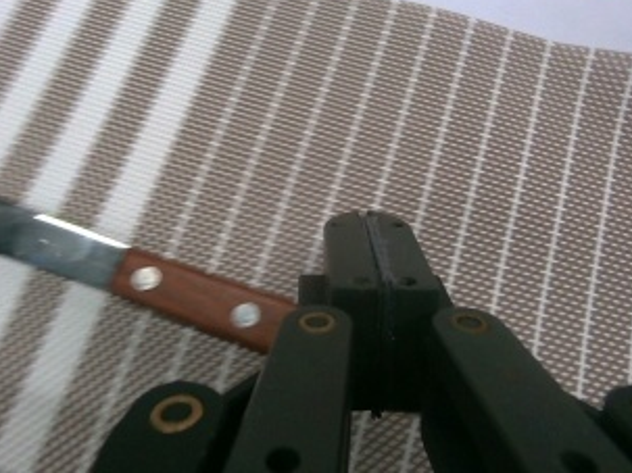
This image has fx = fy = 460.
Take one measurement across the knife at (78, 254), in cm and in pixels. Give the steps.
Actual span ≈ 1.3 cm
Edge pixels: (71, 277), (87, 232)
Span in the image = √((87 − 71)² + (277 − 232)²) = 48 px
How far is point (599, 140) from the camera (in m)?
0.140
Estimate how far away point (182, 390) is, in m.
0.060
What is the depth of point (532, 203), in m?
0.134
